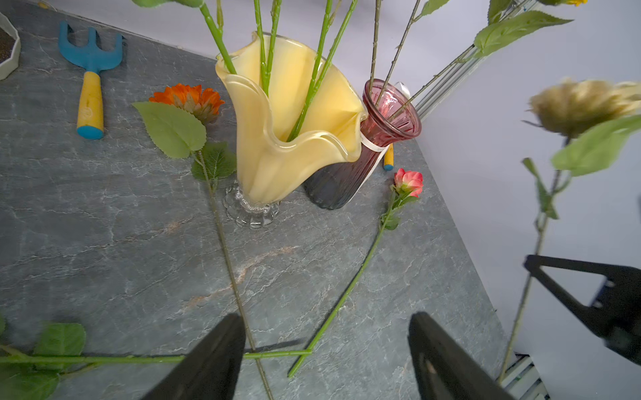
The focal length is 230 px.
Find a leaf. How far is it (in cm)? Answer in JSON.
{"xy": [177, 131], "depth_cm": 33.9}
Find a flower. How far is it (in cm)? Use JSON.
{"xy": [201, 104], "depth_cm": 34.9}
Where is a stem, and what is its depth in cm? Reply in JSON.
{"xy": [228, 59], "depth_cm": 17.3}
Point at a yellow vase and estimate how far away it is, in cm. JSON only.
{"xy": [332, 142], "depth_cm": 19.7}
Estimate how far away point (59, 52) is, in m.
0.34
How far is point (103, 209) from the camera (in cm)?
28.2
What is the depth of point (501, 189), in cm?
57.8
